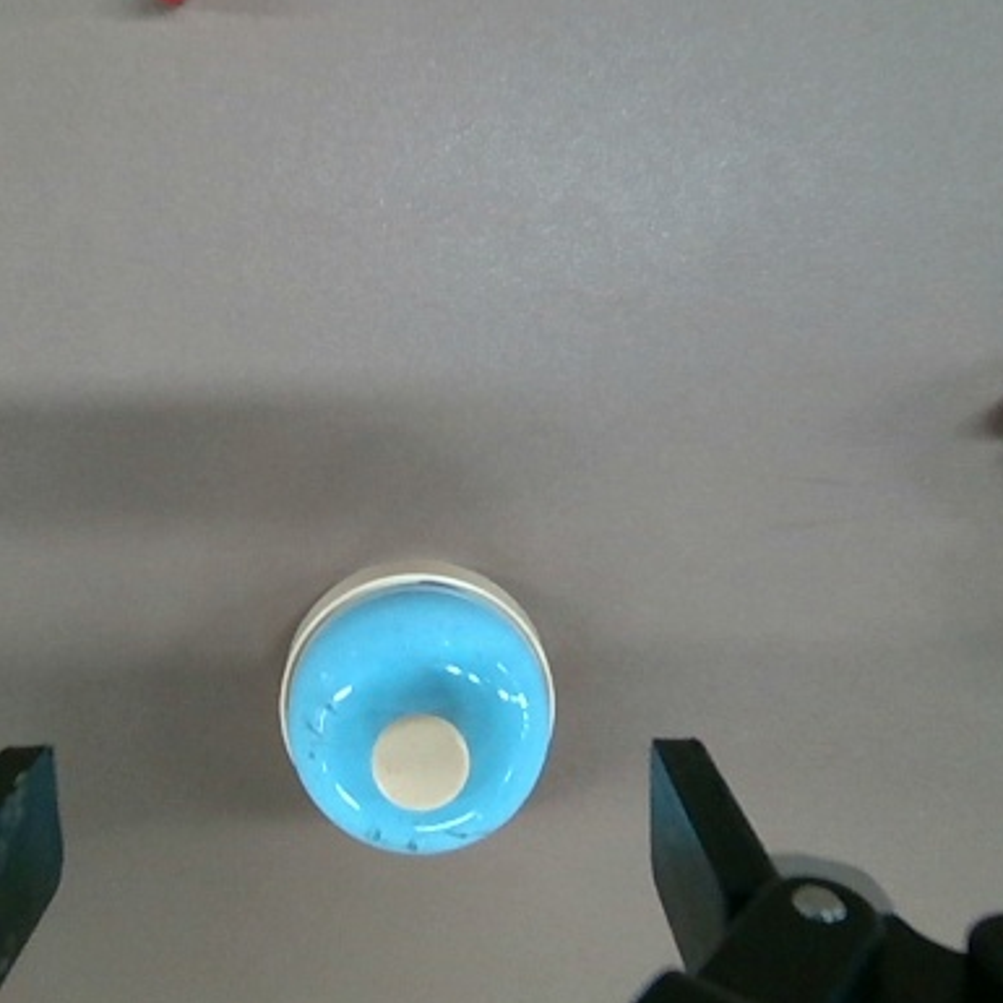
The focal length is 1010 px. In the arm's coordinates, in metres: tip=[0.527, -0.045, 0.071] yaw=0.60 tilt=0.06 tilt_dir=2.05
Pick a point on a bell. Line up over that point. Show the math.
Bell: at (420, 709)
Going straight down, the gripper lands at: (364, 666)
Gap right in the image ≈ 0.012 m
Gap up in the image ≈ -0.007 m
Image right, in the arm's axes = (cos(yaw), sin(yaw)) = (cos(0.60), sin(0.60)) = (0.825, 0.565)
Image up, in the arm's axes = (-sin(yaw), cos(yaw)) = (-0.565, 0.825)
Move = gap right · image right + gap up · image up = 0.012 · (0.825, 0.565) + (-0.007) · (-0.565, 0.825) = (0.014, 0.001) m
New position = tip + move = (0.527, -0.045) + (0.014, 0.001) = (0.541, -0.044) m
Length of the move = √(0.014² + 0.001²) = 0.014 m
Lined up to begin with (within 0.02 m)? 0.014 < 0.02, so yes
